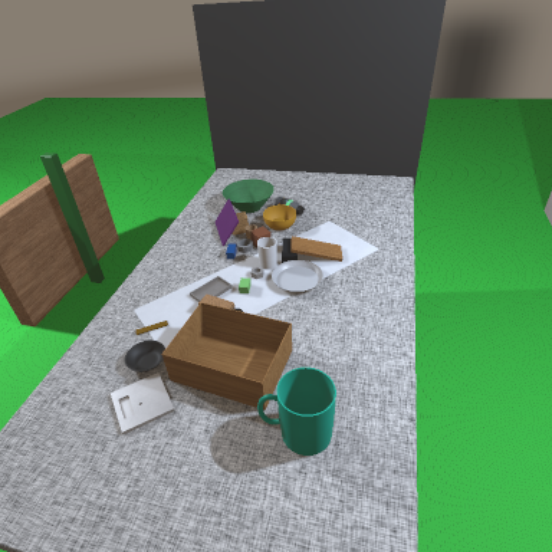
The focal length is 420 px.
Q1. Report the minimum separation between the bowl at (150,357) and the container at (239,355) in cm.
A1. about 3.3cm

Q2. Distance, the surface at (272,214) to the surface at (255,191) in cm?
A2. about 16.5cm

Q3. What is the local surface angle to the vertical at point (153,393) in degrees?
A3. about 90 degrees

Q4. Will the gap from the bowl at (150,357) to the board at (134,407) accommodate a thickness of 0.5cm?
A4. yes

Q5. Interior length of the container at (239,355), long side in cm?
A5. about 21.7cm

